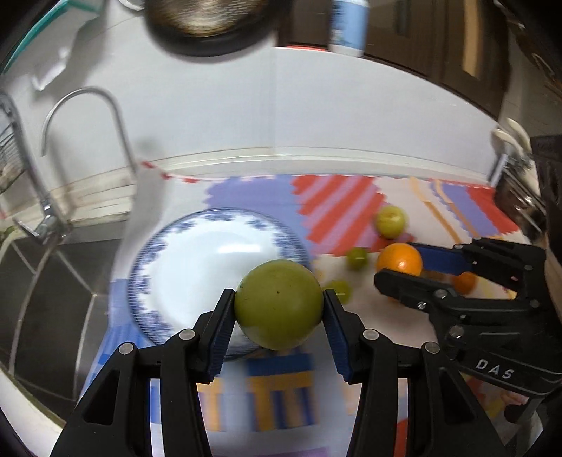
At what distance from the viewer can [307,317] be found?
3.93 inches

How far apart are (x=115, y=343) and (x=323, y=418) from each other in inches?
10.15

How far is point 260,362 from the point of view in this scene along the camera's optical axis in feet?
0.59

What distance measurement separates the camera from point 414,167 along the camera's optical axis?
406mm

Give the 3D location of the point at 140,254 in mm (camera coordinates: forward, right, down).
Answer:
(249, -187, 21)

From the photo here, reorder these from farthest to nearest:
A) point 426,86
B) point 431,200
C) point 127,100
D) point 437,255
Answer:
point 431,200 → point 426,86 → point 127,100 → point 437,255

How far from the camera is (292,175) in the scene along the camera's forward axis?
0.40 m

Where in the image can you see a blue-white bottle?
(349, 25)

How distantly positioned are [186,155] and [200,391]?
1.219 ft

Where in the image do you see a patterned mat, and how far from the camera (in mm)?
[337,211], 340 mm

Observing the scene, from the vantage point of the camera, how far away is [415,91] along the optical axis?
286 millimetres

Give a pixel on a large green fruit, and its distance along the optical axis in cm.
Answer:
(279,303), 9.7 cm

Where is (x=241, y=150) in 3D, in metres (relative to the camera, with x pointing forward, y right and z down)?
(0.365, -0.067, -0.161)

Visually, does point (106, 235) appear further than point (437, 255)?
Yes

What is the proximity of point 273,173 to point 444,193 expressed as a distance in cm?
42.5

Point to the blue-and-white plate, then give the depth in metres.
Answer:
[196,260], 0.262 metres

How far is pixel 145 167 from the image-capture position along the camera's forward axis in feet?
0.91

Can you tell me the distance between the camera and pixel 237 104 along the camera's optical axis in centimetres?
30.3

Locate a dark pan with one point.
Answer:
(207, 25)

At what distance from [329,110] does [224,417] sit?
17.69 inches

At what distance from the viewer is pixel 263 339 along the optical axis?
101 millimetres
